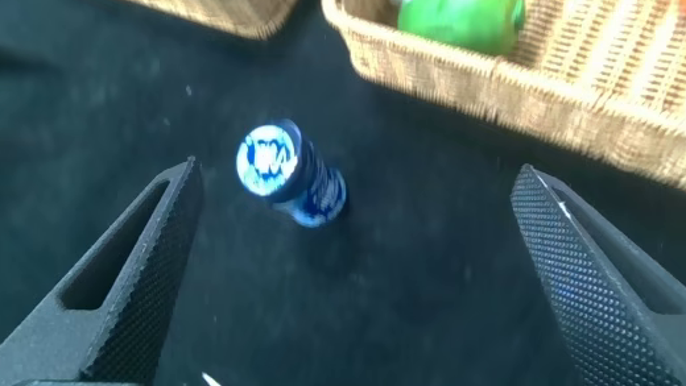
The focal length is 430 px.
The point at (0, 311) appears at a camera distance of 40.9 centimetres.
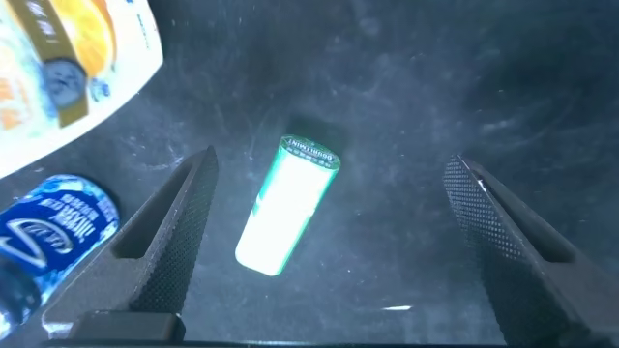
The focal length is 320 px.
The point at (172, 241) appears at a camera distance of 8.8 centimetres.
